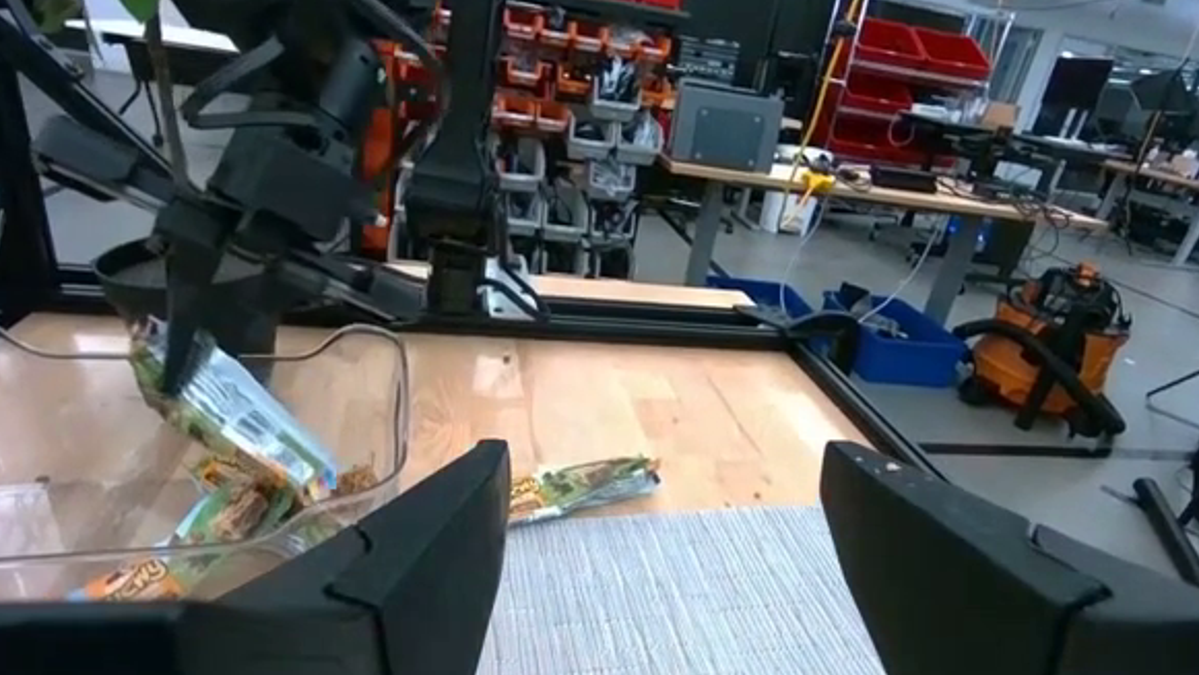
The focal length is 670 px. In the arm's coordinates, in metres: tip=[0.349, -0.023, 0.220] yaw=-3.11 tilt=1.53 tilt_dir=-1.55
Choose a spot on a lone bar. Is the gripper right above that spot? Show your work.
Lone bar: at (585, 484)
Where the gripper would land: below the image
Error right in the image ~ 0.004 m
Error up in the image ~ 0.285 m
Image right, in the arm's axes = (cos(yaw), sin(yaw)) = (cos(-3.11), sin(-3.11)) = (-1.000, -0.032)
Image up, in the arm's axes = (-sin(yaw), cos(yaw)) = (0.032, -1.000)
Move = error right * image right + error up * image up = 0.004 * (-1.000, -0.032) + 0.285 * (0.032, -1.000) = (0.005, -0.285) m
New position = tip + move = (0.349, -0.023) + (0.005, -0.285) = (0.354, -0.308) m
Length of the move = sqrt(0.005**2 + (-0.285)**2) = 0.285 m
Lined up (within 0.02 m)? 0.285 >= 0.02, so no
